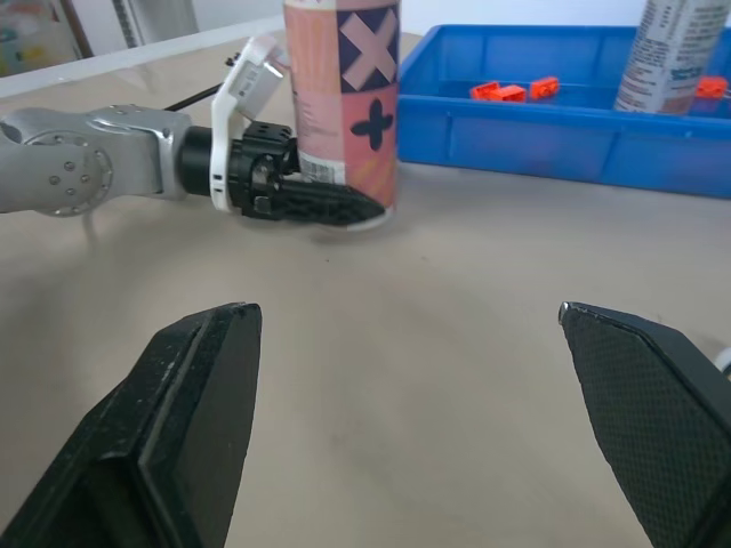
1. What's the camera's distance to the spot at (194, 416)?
6.0cm.
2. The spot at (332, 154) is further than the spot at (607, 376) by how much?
19.3cm.
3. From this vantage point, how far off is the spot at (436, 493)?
15.6cm.
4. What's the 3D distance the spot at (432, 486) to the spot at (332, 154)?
19.6cm.
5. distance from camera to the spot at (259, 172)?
27.8cm.
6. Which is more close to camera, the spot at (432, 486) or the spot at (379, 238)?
The spot at (432, 486).
